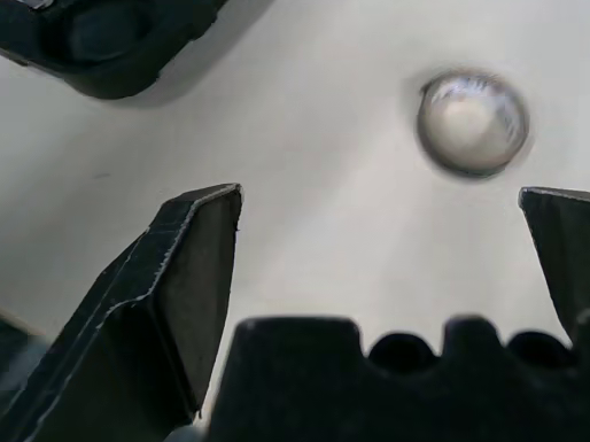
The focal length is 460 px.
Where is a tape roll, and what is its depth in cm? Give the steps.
Position in the image: (471, 123)
Edges: (420, 106), (524, 140)
Apparent span = sqrt((524 - 420)^2 + (140 - 106)^2) = 109 px
Real span: about 5.1 cm
Depth = focal length * real span / apparent span = 460 * 5.1 / 109 = 21.5 cm
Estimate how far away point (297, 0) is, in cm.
24.7
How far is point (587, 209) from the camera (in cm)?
7.9
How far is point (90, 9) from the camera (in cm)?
22.9
